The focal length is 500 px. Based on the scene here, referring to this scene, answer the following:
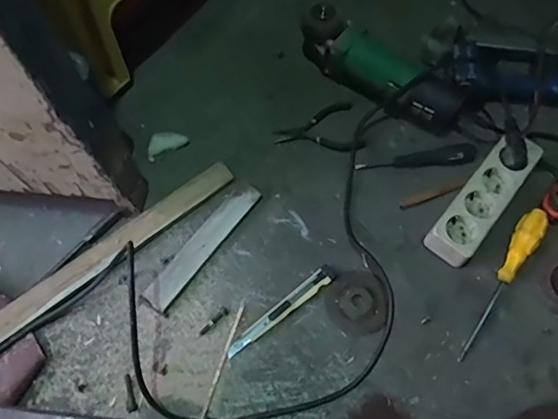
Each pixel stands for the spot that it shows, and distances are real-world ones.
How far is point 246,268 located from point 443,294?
244mm

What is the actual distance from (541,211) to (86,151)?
1.777 ft

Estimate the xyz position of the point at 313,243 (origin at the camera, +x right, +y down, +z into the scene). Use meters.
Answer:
(0.043, 0.043, 0.634)

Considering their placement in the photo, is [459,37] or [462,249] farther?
[459,37]

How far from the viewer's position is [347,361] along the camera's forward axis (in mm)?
569

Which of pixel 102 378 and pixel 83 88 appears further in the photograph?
pixel 102 378

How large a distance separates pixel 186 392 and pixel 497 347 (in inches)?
14.18

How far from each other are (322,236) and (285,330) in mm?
129

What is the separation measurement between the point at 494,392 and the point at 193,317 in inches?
13.97

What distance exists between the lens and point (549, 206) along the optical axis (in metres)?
0.63

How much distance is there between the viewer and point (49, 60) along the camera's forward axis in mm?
441

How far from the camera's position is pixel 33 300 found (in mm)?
585

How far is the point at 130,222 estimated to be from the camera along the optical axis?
63.1 centimetres

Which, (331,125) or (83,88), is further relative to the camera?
(331,125)

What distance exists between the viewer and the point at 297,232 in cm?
64.1

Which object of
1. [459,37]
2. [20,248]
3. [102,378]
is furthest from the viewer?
[459,37]

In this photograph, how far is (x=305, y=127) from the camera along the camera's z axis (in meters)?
0.71

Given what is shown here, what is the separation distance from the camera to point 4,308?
1.910 feet

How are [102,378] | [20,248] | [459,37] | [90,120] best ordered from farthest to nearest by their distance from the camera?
[459,37]
[20,248]
[102,378]
[90,120]

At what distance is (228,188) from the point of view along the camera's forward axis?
26.59 inches

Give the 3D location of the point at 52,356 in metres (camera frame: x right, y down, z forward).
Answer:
(-0.255, 0.166, 0.573)

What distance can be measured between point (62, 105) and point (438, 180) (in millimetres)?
467

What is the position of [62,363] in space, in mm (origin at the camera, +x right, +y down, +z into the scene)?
(-243, 173, 571)
